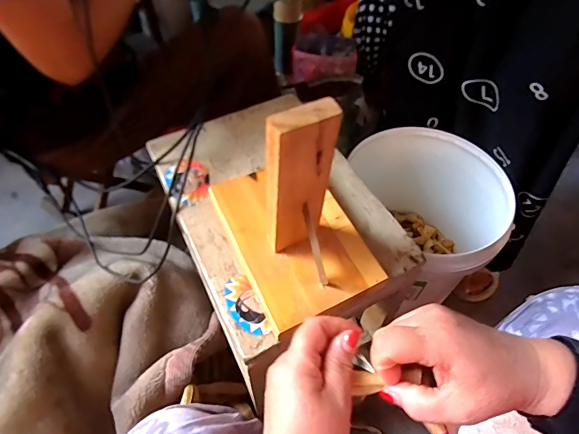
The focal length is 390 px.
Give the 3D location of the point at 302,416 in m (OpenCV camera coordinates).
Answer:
(0.009, 0.135, 0.262)

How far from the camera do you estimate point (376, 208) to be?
20.47 inches

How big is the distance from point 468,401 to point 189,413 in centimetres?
25.5

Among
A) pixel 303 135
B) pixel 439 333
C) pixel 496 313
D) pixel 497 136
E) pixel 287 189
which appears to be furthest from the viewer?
pixel 496 313

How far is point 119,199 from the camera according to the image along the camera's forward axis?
937mm

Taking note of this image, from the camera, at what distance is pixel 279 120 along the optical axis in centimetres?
29.7

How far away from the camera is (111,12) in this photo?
1.766ft

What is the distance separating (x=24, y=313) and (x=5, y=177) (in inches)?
25.26

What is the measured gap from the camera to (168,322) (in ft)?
2.09

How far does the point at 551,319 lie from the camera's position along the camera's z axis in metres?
0.42

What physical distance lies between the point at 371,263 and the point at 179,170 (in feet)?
0.95

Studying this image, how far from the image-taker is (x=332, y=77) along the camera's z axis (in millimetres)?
1043

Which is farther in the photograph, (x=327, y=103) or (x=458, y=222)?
(x=458, y=222)

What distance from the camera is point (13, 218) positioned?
1015mm

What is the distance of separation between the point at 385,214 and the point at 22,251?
0.66 meters

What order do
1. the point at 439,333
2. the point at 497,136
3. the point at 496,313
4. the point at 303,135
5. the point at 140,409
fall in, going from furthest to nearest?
the point at 496,313, the point at 497,136, the point at 140,409, the point at 303,135, the point at 439,333

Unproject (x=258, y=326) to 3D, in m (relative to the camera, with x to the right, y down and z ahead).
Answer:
(-0.034, 0.120, 0.425)

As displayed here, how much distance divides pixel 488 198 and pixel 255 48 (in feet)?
1.79

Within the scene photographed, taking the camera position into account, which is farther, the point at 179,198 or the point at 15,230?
the point at 15,230

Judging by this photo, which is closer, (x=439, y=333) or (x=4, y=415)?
(x=439, y=333)

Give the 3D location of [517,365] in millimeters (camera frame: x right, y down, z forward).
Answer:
(158, 103, 265)

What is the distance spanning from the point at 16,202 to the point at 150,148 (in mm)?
687

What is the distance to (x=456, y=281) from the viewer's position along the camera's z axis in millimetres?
708
